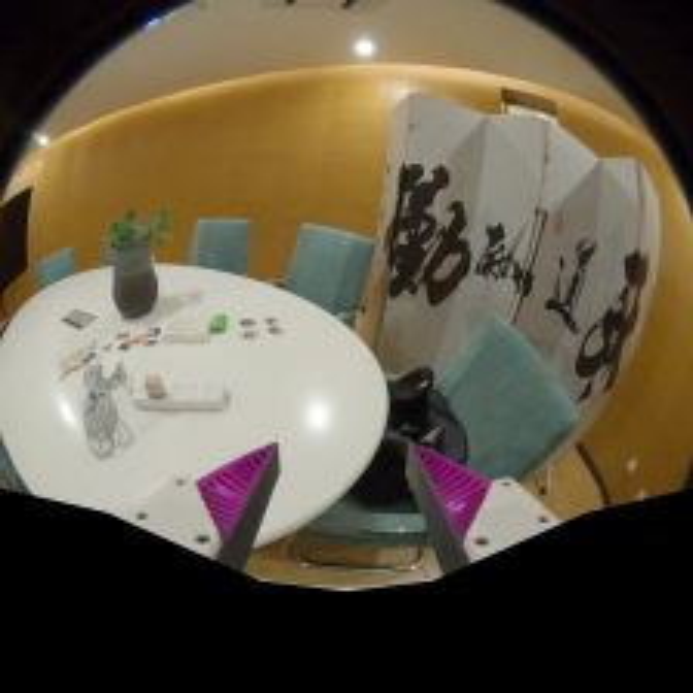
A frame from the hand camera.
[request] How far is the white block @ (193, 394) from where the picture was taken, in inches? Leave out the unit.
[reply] 19.6
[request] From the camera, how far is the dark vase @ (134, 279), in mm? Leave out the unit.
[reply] 686
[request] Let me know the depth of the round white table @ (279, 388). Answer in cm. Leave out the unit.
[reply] 60.5
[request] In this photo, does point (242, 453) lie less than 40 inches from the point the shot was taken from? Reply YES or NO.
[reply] YES.
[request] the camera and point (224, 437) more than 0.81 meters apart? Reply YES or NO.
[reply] NO.
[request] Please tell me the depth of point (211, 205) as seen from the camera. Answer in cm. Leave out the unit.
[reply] 246.0
